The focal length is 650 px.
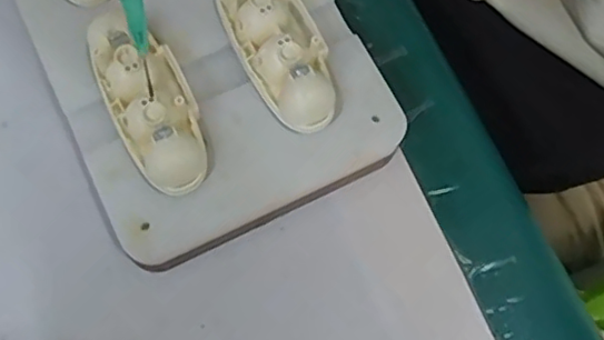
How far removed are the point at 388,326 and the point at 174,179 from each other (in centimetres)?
8.5

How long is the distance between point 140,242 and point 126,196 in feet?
0.051

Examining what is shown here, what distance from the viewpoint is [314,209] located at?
22.3cm

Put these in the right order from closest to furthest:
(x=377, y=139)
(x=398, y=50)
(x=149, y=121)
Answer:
(x=149, y=121)
(x=377, y=139)
(x=398, y=50)

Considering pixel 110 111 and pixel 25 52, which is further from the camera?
pixel 25 52

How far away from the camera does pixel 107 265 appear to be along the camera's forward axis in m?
0.214

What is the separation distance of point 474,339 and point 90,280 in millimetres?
126

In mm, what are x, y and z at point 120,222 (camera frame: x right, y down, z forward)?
(-56, 16, 198)

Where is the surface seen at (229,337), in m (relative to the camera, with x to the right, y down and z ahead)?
(-0.023, 0.054, 0.210)

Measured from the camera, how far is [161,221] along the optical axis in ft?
0.652

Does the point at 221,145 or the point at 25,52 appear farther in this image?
the point at 25,52

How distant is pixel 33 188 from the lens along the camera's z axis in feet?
0.718

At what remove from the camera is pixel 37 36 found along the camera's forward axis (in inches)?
8.44

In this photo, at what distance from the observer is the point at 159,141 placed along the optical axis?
7.55 inches

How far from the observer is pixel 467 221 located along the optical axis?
226 millimetres

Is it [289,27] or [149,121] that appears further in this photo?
[289,27]

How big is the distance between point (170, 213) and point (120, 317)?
4.0 cm

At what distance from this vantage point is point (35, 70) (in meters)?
0.230

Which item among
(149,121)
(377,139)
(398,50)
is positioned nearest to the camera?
(149,121)

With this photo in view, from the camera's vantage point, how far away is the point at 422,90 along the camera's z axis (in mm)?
239

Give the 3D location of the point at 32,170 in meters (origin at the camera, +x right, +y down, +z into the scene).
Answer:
(-0.093, 0.000, 0.221)

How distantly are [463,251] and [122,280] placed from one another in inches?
4.48
